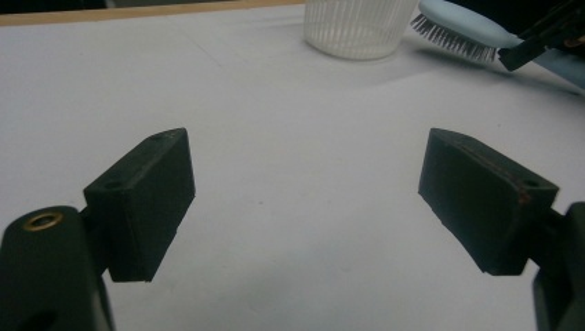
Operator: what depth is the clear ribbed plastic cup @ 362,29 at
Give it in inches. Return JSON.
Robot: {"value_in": 12.9}
